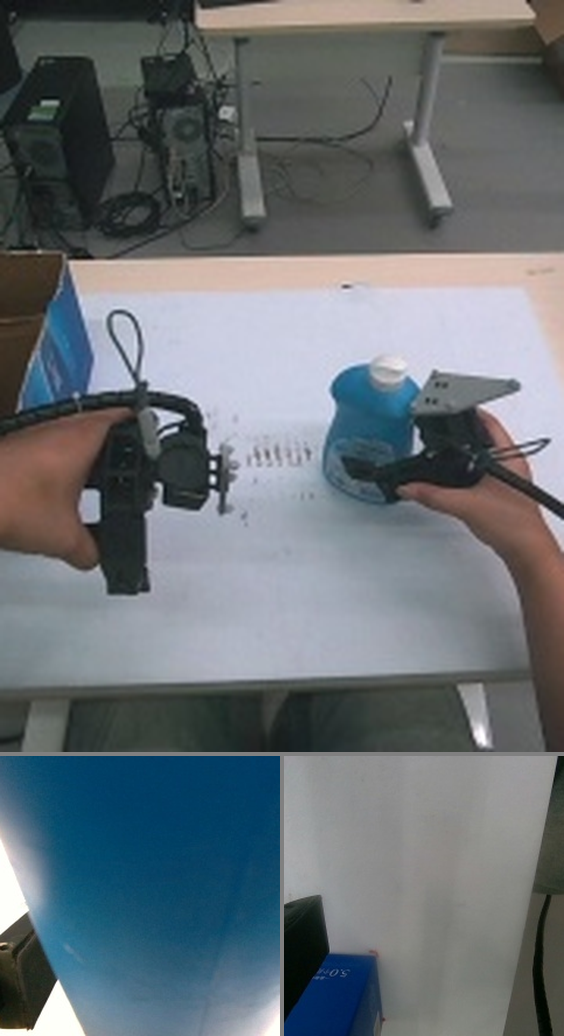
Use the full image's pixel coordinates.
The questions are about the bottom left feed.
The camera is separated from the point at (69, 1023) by 14cm.
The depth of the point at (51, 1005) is 14cm.
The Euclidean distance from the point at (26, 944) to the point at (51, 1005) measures 9cm.
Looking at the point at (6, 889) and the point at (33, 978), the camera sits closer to the point at (33, 978).
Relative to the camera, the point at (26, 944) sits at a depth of 7cm.
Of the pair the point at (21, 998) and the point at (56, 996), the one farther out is the point at (56, 996).
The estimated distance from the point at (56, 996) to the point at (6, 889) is 11cm.
